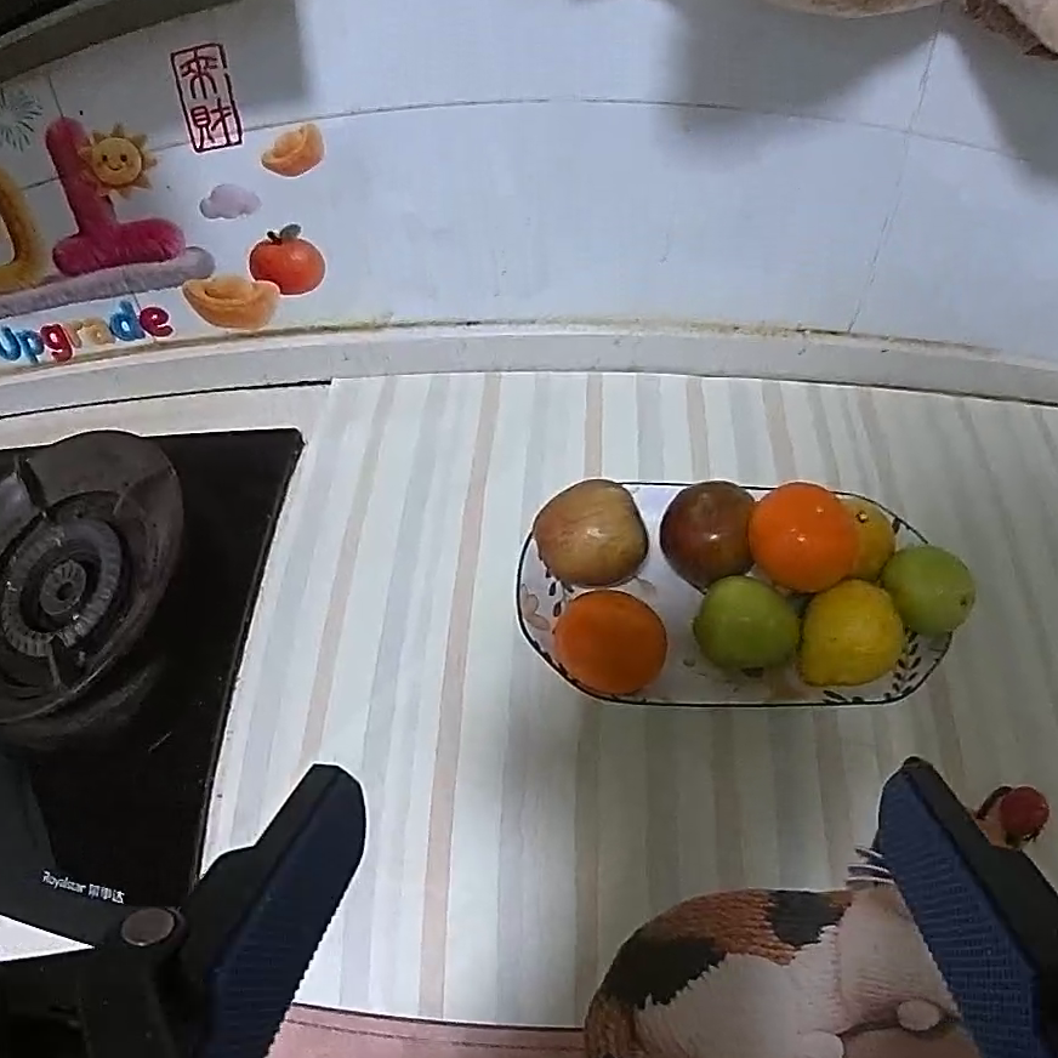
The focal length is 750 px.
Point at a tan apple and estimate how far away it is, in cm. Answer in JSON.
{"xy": [590, 534], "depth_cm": 43.2}
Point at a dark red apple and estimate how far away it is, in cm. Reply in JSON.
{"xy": [707, 532], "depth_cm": 44.0}
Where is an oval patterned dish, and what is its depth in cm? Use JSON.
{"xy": [905, 680], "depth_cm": 43.1}
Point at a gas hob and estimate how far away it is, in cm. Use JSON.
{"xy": [44, 592], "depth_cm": 43.8}
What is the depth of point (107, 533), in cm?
46.0
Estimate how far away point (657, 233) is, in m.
0.502
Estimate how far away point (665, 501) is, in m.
0.503
